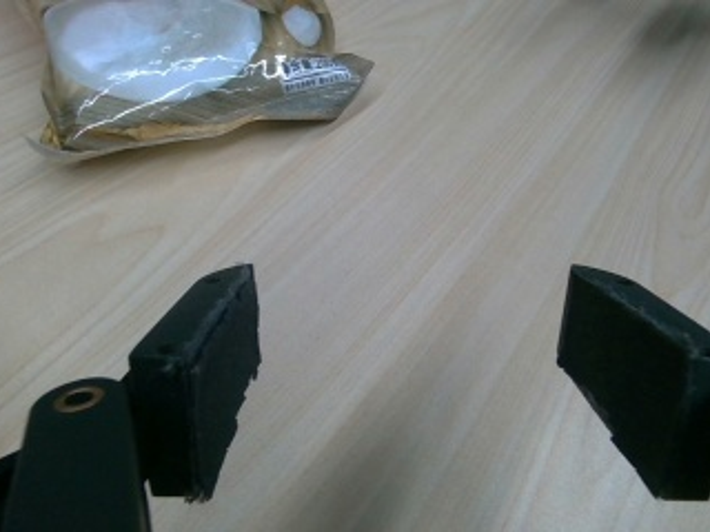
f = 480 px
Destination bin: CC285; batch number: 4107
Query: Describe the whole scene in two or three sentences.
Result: A shiny plastic-wrapped package in brown and white lies on a pale wood-grain surface, partly cut off by the top edge of the view. Two dark gripper fingers reach in from the left and right, with nothing held between them. A blurry dark patch shows in the top right corner.
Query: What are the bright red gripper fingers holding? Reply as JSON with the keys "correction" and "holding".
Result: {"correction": "The gripper fingers are black or very dark, not bright red.", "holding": "nothing"}
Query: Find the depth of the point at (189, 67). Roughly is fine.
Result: That's 20 centimeters.
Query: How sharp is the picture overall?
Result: It is somewhat soft and grainy, so the fine print is hard to read.
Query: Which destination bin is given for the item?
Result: Bin CC285
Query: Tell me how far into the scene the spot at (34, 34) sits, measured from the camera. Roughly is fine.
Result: Somewhere near 24 centimeters.
